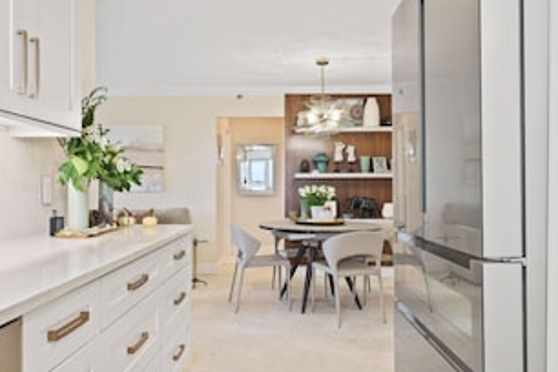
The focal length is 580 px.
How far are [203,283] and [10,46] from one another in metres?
5.13

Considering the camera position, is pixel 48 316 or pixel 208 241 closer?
pixel 48 316

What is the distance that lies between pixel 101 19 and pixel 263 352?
11.0 ft

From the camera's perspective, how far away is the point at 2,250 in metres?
1.99

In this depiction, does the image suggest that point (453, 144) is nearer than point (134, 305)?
Yes

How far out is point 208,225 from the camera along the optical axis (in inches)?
317

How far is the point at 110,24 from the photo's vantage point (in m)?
5.38

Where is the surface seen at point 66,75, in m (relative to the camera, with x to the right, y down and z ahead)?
(-0.88, -0.45, 2.34)

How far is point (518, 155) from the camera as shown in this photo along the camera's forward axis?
4.44 feet

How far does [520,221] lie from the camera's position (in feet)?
4.44

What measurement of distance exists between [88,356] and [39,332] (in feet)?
1.16

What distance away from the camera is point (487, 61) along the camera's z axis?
4.44ft

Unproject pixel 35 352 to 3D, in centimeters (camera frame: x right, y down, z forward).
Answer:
(-55, 37, 128)

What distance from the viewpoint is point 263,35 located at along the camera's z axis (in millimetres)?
5606

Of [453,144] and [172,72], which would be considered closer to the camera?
[453,144]

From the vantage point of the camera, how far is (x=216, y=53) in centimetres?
619

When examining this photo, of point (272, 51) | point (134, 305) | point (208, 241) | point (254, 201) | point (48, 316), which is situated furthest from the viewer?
point (254, 201)

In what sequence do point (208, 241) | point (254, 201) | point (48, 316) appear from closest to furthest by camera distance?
point (48, 316) < point (208, 241) < point (254, 201)

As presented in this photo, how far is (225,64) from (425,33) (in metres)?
5.04

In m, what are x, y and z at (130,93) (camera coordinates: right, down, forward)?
(-2.02, -1.24, 7.72)

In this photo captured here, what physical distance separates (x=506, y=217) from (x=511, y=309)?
21cm

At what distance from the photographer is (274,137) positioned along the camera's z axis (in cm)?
989

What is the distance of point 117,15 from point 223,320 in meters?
2.86
